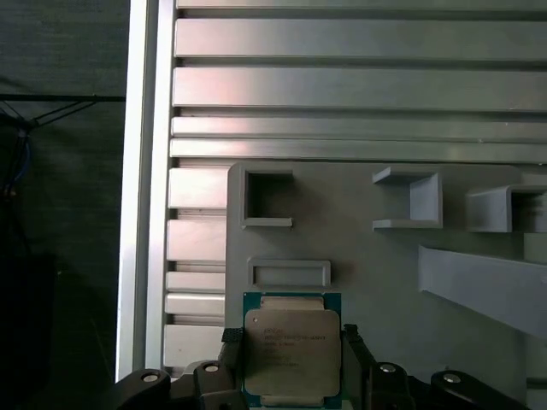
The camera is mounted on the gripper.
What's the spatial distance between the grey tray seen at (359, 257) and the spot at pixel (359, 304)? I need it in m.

0.034 meters

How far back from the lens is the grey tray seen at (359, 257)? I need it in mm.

248 millimeters

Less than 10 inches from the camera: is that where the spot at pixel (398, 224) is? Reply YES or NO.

YES

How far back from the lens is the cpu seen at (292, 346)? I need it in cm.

15.0 centimeters

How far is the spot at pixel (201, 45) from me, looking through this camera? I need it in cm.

26.6 centimeters

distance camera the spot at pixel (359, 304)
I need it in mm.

246 millimeters

